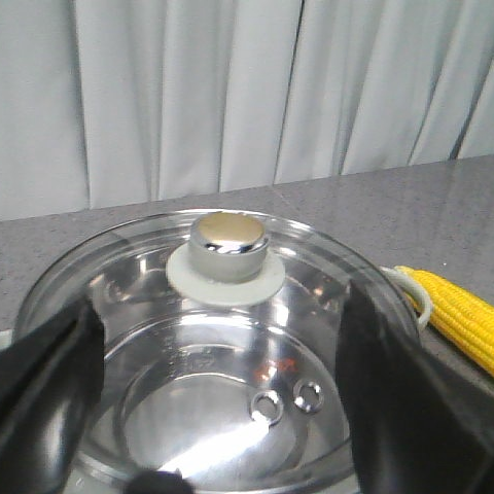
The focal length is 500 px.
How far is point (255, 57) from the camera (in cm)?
66.3
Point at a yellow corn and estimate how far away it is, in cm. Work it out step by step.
Pixel: (492, 339)
Opposite edges: (457, 346), (490, 306)
Apparent span = sqrt((490 - 457)^2 + (346 - 306)^2) = 52 px
Actual span: about 4.9 cm
Distance from the camera = focal length * actual span / apparent span = 500 * 4.9 / 52 = 47.1 cm
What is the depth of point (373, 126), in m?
0.805
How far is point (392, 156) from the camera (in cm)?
86.0
